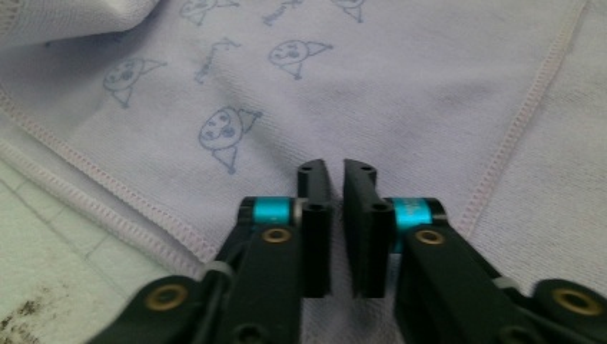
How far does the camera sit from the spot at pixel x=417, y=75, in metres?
Around 0.14 m
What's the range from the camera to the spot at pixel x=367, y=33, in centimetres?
Around 16 cm
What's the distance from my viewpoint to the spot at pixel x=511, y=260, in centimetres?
Around 9 cm
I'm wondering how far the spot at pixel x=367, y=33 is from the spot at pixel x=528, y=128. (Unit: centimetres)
Around 9 cm
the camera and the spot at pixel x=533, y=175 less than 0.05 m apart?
No
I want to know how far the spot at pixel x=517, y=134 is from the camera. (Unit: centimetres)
Around 12 cm
